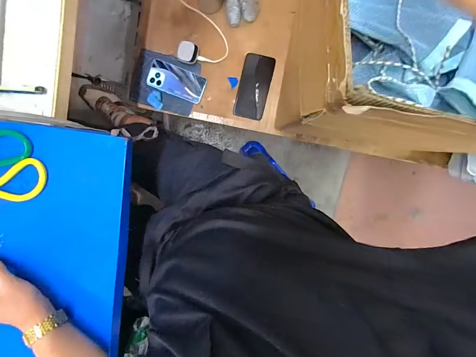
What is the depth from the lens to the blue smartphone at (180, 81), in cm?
79.3
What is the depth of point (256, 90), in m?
0.79
